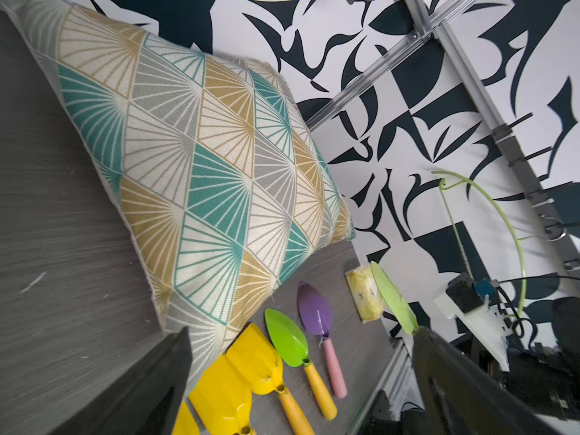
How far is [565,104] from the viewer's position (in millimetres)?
510

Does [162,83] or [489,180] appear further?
[489,180]

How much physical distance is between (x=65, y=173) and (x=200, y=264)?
20.8cm

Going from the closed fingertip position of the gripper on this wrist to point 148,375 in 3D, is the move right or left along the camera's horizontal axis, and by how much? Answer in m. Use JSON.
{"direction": "left", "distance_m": 0.045}

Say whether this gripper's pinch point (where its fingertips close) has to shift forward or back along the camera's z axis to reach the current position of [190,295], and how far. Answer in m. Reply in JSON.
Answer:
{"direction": "forward", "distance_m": 0.152}

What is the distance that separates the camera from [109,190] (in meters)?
0.27

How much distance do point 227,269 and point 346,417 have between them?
43.5cm

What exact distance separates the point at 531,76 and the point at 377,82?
38.4 cm

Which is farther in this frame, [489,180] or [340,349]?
[489,180]

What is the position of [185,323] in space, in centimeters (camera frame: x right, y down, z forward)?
(-10.2, 9.6, 24.3)

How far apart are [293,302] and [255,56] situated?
517 mm

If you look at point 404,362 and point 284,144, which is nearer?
point 284,144

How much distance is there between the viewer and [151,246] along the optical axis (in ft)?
0.83

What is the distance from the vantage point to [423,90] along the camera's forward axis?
70.7cm

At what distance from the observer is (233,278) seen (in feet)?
0.88

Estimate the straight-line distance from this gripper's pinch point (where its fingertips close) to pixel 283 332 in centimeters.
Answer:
37.0

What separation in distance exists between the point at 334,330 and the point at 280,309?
0.571ft

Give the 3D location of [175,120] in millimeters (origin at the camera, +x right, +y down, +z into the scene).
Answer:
(-128, -102, 273)

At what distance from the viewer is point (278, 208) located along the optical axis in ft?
1.05

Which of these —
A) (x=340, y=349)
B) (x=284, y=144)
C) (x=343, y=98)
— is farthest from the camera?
(x=343, y=98)

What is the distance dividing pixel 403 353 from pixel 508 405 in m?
0.83

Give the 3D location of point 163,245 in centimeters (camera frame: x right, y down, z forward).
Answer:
(-12.9, 2.6, 25.2)

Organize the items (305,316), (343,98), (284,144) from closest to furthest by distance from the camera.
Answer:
(284,144) < (305,316) < (343,98)

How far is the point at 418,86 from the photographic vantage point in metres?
0.71

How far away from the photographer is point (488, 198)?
63.7 centimetres

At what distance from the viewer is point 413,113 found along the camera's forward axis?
2.406 feet

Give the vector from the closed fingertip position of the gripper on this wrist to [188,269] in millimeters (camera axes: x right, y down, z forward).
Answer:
(-106, 2, 156)
